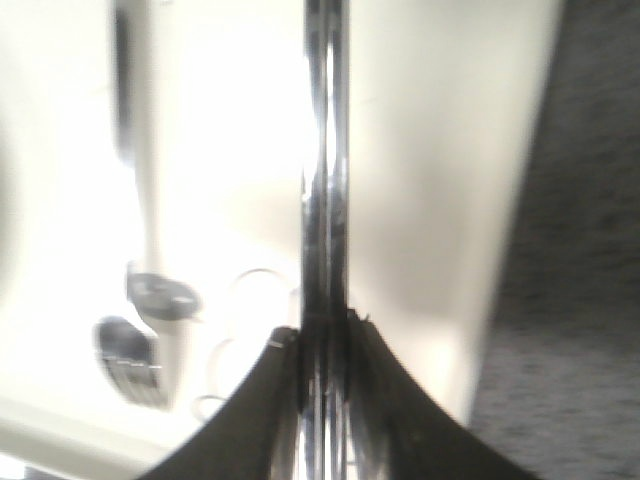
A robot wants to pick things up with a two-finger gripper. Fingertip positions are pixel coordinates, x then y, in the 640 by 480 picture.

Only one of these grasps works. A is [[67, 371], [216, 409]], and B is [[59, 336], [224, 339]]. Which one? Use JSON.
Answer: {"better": "B", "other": "slips"}

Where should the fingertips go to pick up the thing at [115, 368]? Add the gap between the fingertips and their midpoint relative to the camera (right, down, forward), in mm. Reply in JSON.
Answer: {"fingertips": [[90, 350], [194, 360]], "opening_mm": 44, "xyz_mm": [-68, 49, 192]}

